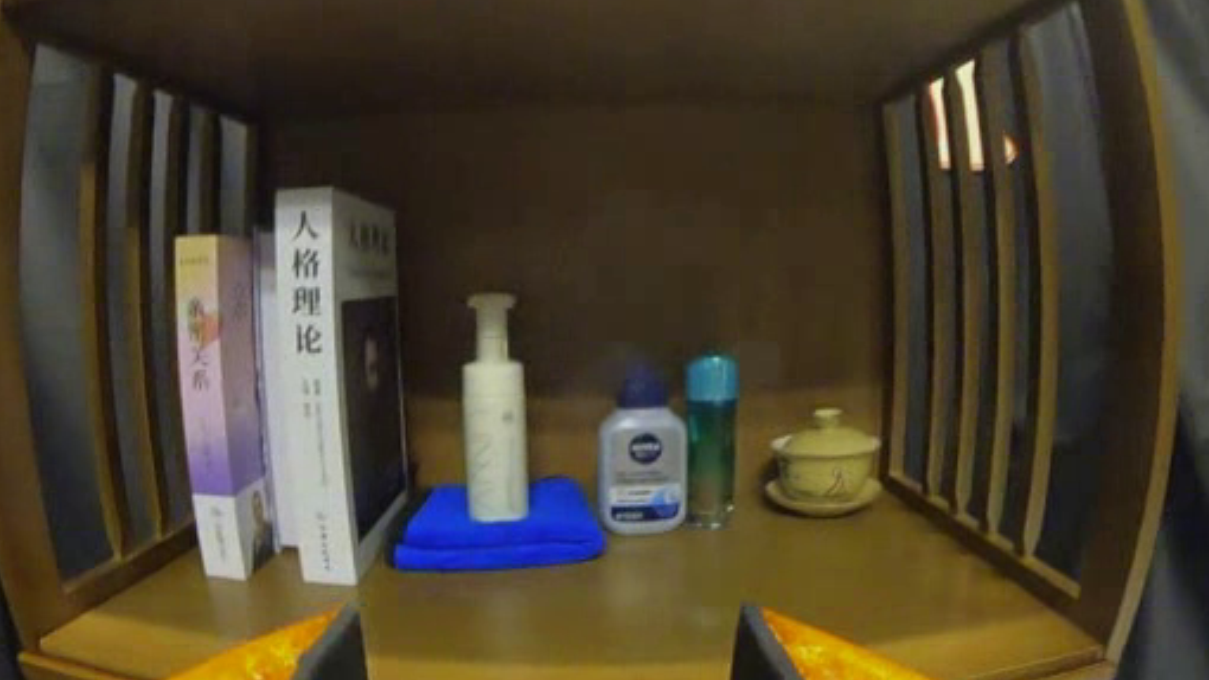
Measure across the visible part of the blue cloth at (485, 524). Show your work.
Real span ≈ 12.1 cm
Edge pixels: (404, 530), (593, 518)
Span in the image = √((593 − 404)² + (530 − 518)²) = 189 px
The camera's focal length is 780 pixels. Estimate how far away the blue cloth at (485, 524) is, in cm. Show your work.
Depth = focal length × real span ÷ span in the image = 780 × 12.1 ÷ 189 = 49.9 cm
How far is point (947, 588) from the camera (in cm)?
37.8
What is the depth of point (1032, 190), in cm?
36.4
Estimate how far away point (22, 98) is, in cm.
31.4
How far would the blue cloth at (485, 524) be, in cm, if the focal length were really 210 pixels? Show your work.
Depth = focal length × real span ÷ span in the image = 210 × 12.1 ÷ 189 = 13.4 cm
